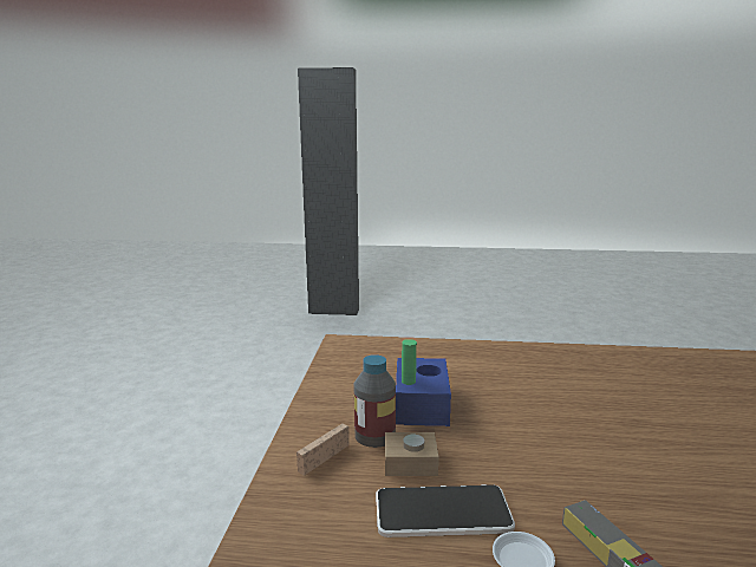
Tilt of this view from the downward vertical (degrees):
73
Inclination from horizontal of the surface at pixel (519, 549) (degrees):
0
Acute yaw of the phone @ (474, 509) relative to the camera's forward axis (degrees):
88
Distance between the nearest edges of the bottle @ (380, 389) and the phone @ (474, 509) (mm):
88
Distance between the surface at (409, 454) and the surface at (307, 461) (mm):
121
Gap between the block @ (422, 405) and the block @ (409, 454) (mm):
58
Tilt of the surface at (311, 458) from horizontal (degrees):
89
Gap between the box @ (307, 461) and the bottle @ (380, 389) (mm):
13
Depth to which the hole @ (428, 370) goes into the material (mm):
16
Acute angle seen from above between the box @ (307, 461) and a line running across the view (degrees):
51
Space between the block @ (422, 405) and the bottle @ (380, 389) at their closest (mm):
11
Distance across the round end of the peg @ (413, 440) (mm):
25
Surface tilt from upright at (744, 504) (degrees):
90
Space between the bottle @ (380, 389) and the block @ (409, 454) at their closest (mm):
9
